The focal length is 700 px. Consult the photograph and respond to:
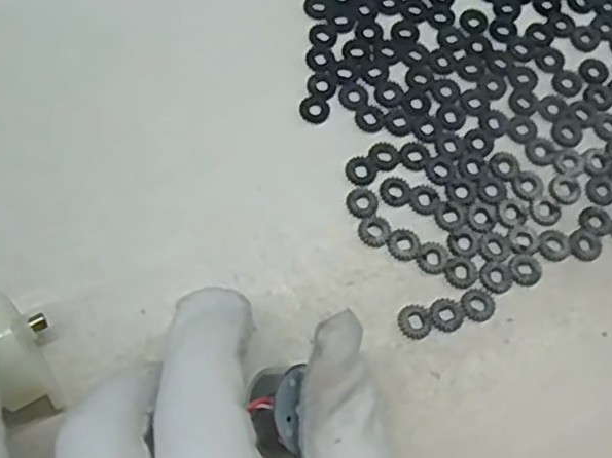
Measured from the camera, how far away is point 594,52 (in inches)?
10.54

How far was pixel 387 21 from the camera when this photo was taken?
0.264 m

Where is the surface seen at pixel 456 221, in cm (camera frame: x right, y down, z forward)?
(5.0, -0.3, 23.8)

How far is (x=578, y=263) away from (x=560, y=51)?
0.272 feet

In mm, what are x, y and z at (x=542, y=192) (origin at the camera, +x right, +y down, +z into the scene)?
(81, -13, 246)

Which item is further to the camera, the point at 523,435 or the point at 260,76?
the point at 260,76

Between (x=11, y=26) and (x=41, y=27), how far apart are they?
1.1 cm

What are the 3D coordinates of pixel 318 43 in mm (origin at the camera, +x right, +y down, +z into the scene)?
(4, -68, 258)

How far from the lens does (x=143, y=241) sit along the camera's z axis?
225 millimetres

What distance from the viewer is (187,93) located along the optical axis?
0.243m

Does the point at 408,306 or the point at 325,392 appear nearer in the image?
the point at 325,392

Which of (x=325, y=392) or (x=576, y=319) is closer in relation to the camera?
(x=325, y=392)

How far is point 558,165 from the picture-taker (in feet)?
0.819

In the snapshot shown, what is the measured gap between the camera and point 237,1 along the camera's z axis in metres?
0.258

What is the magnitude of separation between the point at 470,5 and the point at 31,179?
17.3cm

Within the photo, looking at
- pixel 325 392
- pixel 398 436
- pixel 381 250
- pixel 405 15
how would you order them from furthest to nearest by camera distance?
pixel 405 15 → pixel 381 250 → pixel 398 436 → pixel 325 392

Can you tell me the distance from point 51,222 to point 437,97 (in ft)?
0.462

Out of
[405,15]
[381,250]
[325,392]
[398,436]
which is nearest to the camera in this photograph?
[325,392]

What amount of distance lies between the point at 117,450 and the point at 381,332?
0.308 feet

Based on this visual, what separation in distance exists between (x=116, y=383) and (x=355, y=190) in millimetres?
105

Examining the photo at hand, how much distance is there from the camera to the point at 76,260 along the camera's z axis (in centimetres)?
22.0

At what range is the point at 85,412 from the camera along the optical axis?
0.543 ft

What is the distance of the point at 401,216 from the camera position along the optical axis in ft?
0.777
